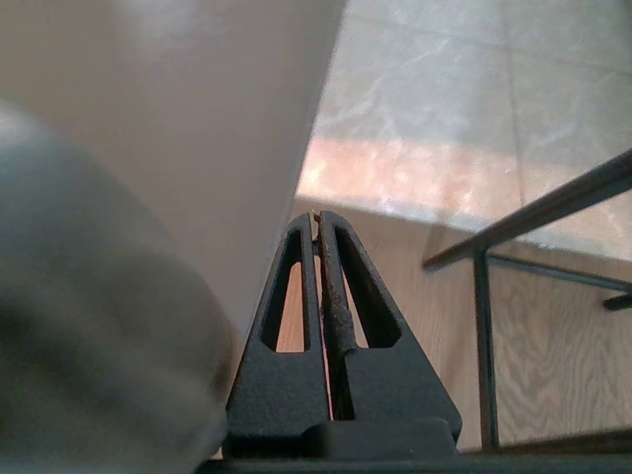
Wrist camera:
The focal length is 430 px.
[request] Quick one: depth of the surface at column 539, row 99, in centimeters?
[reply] 116.2 centimeters, roughly.
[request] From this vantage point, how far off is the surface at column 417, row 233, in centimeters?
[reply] It's roughly 93.1 centimeters from the lens.
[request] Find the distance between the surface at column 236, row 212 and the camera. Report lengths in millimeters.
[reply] I'd estimate 216 millimeters.
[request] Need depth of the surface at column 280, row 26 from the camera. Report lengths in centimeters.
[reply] 27.5 centimeters.
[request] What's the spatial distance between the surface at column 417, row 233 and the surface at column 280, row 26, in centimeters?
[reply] I get 71.0 centimeters.
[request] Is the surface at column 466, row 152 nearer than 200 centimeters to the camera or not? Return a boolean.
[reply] true
